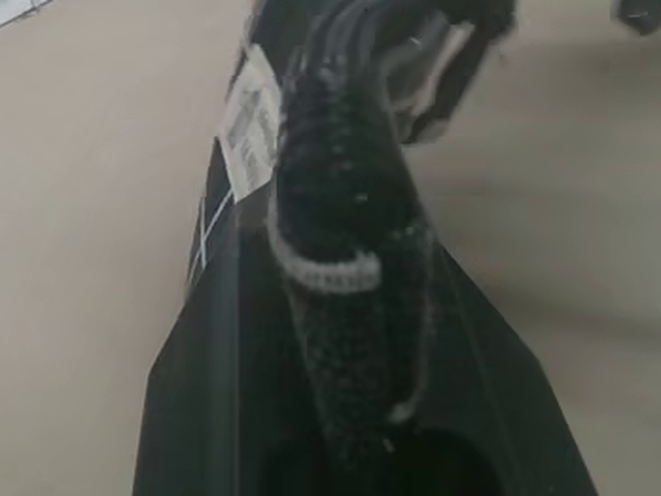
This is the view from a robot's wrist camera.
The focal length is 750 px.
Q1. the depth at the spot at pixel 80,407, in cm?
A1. 21.8 cm

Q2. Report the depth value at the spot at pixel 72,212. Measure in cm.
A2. 31.4 cm

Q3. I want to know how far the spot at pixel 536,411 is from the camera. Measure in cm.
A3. 6.6 cm

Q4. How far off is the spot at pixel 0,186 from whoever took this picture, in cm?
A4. 35.6 cm

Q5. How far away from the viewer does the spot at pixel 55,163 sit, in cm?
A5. 36.1 cm

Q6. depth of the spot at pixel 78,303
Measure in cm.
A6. 26.0 cm

